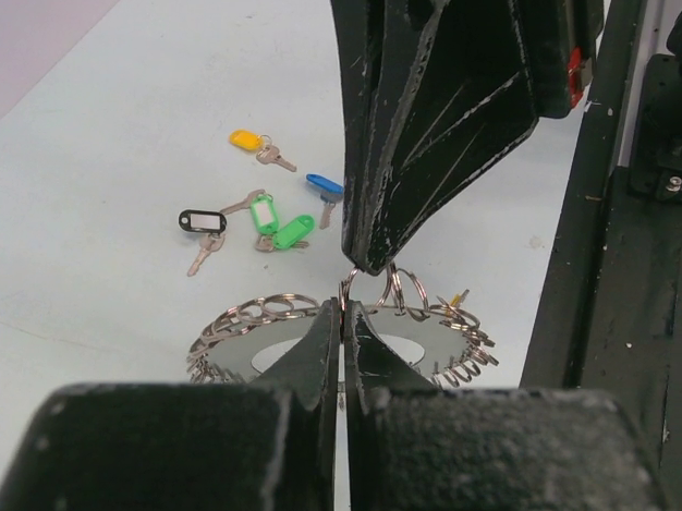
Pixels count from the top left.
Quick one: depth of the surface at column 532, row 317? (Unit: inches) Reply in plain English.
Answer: The surface at column 532, row 317 is at a depth of 14.4 inches.
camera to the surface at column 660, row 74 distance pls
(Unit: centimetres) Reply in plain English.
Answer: The range from the camera to the surface at column 660, row 74 is 45.2 centimetres.
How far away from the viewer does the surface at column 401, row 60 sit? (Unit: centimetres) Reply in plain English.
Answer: From the viewpoint of this photo, the surface at column 401, row 60 is 11.7 centimetres away.
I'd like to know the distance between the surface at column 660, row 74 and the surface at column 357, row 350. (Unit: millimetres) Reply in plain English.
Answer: The surface at column 660, row 74 and the surface at column 357, row 350 are 536 millimetres apart.
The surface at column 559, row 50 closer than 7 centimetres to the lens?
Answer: No
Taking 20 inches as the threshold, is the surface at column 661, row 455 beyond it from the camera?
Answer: No
